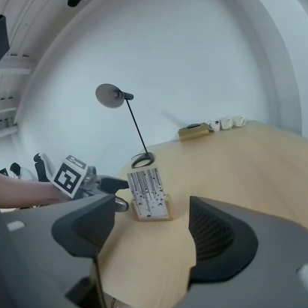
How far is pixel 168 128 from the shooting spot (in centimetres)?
97.5

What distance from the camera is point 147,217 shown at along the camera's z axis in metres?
0.282

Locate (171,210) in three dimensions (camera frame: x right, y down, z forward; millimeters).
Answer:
(42, 136, 263)

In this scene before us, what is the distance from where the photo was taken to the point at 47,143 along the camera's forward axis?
1.735 metres

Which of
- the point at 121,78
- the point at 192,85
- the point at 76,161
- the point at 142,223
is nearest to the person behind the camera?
the point at 76,161

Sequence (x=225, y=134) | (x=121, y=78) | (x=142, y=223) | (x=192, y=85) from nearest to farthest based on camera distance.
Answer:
(x=142, y=223)
(x=225, y=134)
(x=192, y=85)
(x=121, y=78)

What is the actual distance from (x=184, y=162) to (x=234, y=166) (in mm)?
222

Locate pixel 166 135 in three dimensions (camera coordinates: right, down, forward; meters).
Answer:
(0.109, -0.168, 1.006)

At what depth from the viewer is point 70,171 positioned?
0.207 m

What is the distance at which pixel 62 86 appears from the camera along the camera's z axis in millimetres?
1128

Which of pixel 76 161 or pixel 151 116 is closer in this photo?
pixel 76 161

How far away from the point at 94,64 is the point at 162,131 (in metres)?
1.035

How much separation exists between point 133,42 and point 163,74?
44.4 centimetres

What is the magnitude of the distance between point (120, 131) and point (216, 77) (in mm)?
999

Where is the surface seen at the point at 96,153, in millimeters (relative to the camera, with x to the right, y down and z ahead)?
(-734, 0, 1349)

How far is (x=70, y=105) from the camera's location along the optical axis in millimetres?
1194

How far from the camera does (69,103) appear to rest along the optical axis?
119.3 cm

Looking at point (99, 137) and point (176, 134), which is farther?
point (99, 137)

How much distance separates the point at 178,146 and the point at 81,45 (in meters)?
1.576

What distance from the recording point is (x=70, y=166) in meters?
0.208

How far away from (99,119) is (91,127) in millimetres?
163

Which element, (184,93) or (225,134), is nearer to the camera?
(225,134)

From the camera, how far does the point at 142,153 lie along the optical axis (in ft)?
2.780
